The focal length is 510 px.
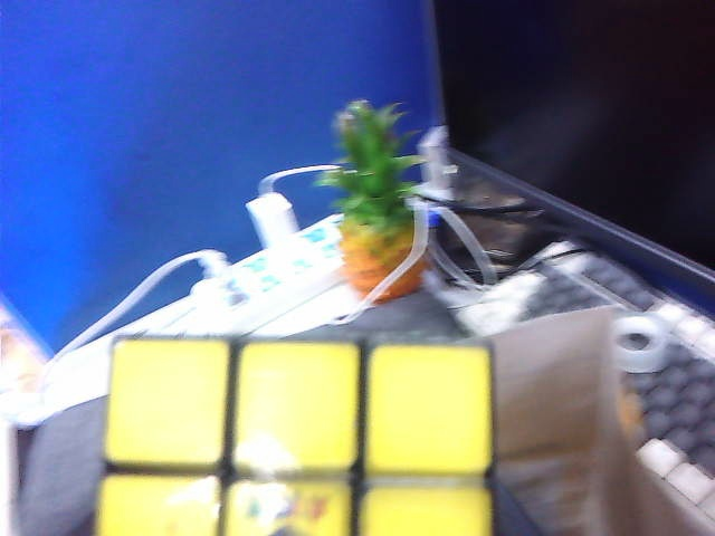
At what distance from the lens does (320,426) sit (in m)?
0.08

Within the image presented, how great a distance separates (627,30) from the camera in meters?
0.26

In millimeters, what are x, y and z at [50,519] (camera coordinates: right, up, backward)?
(-274, -222, -443)

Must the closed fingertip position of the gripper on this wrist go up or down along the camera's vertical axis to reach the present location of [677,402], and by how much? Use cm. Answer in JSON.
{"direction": "down", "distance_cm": 6.5}

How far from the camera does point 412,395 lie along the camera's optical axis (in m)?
0.08

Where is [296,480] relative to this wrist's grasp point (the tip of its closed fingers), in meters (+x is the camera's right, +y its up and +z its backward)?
(-0.001, 0.006, 0.021)

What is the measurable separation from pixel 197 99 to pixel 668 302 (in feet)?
1.64

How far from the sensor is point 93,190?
53.7 centimetres

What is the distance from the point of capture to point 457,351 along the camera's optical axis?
79 mm

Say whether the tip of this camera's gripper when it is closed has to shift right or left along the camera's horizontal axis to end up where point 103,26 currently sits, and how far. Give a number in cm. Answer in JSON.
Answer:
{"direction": "left", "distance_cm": 23.2}

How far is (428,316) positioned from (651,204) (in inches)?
10.51

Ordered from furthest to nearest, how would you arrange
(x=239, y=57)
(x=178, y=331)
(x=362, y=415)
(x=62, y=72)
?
(x=178, y=331) > (x=239, y=57) > (x=62, y=72) > (x=362, y=415)

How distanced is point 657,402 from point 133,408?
16.33 inches

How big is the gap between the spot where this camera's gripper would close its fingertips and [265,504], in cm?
2.3

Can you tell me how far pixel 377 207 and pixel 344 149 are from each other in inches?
2.55

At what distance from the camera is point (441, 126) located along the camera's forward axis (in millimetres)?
451

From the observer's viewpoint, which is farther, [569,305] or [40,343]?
[40,343]

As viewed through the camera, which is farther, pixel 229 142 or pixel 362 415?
pixel 229 142

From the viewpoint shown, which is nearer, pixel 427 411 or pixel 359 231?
pixel 427 411

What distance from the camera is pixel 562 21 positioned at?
295 mm

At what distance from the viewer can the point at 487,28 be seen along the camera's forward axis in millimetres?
348

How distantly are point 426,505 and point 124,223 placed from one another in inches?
22.58

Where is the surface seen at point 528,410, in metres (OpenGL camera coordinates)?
(0.059, -0.051, -0.181)

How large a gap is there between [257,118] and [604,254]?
403 millimetres

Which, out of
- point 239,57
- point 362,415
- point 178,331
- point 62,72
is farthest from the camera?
point 178,331

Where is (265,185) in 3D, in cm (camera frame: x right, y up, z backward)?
(-12.2, 10.0, -63.1)

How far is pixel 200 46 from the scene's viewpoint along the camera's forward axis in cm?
52.0
